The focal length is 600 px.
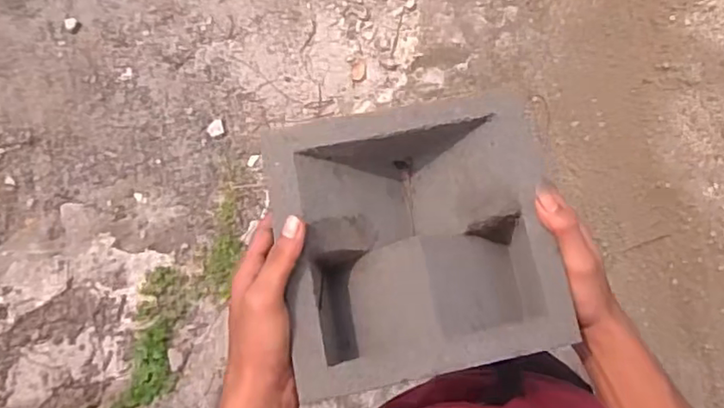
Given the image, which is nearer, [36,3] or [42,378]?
[42,378]

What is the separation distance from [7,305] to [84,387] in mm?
328

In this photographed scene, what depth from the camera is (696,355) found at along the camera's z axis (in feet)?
4.031

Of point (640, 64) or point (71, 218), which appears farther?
point (71, 218)

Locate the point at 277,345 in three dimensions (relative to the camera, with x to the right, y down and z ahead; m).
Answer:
(-0.055, 0.095, 0.423)

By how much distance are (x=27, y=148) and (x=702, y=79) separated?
1.925 meters

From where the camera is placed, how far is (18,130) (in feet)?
6.514

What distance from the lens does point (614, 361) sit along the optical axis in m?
0.439

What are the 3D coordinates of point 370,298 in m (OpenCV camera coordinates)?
(0.008, 0.071, 0.466)

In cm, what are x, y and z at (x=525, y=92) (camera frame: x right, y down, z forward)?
(47.5, -32.3, 167.3)

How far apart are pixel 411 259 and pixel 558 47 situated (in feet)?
4.757

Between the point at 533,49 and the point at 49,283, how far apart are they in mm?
1484

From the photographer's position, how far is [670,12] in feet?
5.124

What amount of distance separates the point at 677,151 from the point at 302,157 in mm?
1205

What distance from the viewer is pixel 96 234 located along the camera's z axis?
177.0cm

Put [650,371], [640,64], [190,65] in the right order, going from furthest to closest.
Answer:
[190,65] > [640,64] > [650,371]

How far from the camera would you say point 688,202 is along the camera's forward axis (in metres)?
1.291

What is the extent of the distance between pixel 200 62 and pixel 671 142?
142.8cm

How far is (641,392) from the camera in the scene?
1.407ft

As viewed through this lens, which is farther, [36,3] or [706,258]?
[36,3]

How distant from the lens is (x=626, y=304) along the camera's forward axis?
134.7cm

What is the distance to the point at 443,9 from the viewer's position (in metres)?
1.849

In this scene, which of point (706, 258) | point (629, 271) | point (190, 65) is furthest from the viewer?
point (190, 65)
